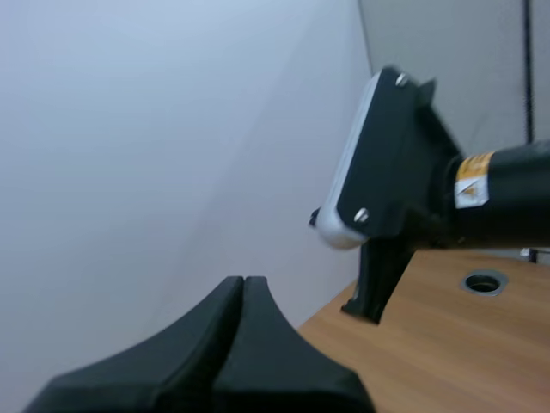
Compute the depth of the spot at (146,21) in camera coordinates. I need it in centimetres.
Roughly 42.0 cm from the viewpoint.
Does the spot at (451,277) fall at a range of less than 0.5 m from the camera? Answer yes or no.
No.
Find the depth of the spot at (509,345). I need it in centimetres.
I'd say 49.2 cm.
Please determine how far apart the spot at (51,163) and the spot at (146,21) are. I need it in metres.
I get 0.212 m.
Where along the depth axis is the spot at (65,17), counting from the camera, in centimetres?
Close to 37.1 cm.
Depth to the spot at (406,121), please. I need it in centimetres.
Maybe 17.4 cm.
